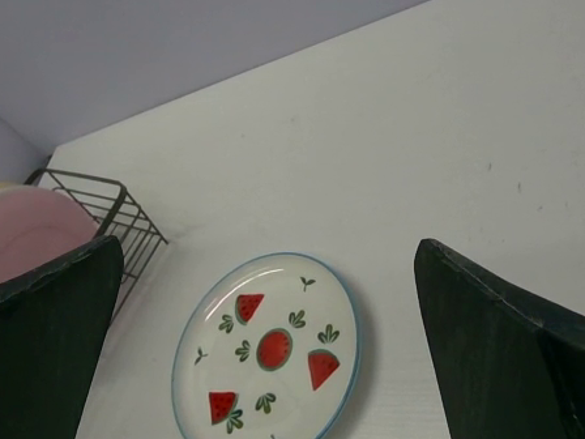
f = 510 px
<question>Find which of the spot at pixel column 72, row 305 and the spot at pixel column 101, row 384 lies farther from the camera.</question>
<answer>the spot at pixel column 101, row 384</answer>
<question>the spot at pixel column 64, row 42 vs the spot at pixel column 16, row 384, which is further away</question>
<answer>the spot at pixel column 64, row 42</answer>
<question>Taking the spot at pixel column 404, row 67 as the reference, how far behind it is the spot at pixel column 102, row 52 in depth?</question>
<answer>roughly 18.7 centimetres</answer>
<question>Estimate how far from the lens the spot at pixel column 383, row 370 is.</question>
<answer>roughly 43.6 centimetres</answer>
